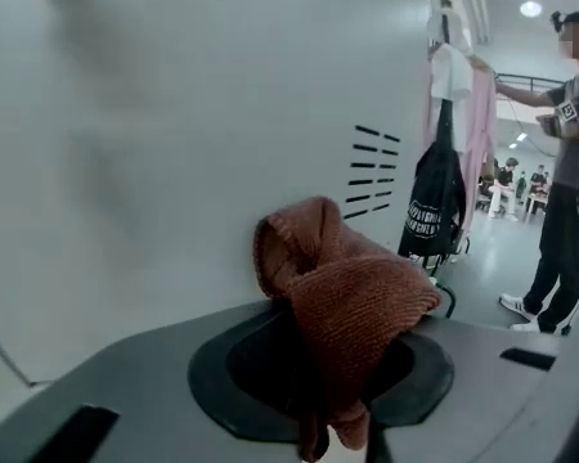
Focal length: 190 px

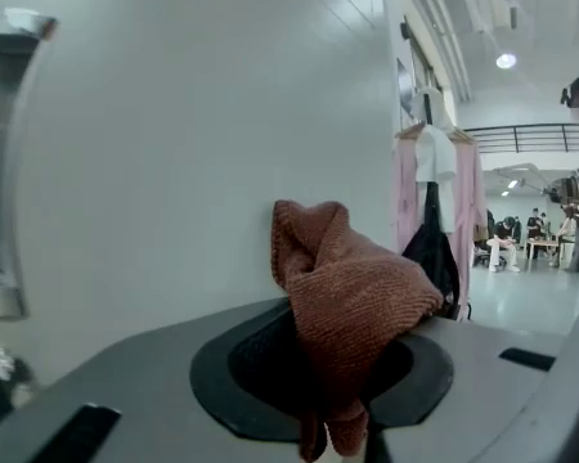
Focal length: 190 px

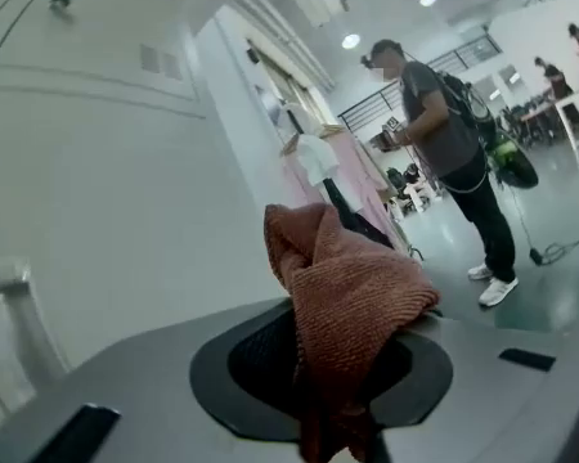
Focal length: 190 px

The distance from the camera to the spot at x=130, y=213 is 5.4 inches.
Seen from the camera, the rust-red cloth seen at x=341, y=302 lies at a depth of 3.2 inches.
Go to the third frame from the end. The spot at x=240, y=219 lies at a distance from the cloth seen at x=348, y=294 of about 2.1 inches.
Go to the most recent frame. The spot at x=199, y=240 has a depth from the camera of 7.2 inches.
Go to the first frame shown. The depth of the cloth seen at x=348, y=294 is 2.9 inches.
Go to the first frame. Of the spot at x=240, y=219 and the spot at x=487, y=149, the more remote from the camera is the spot at x=487, y=149.
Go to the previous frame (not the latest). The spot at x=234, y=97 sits 3.0 inches from the camera.
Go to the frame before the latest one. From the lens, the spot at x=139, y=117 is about 2.2 inches away.
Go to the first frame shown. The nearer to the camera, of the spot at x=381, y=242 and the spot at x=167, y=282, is the spot at x=167, y=282.
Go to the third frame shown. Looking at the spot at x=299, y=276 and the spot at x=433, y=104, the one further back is the spot at x=433, y=104.
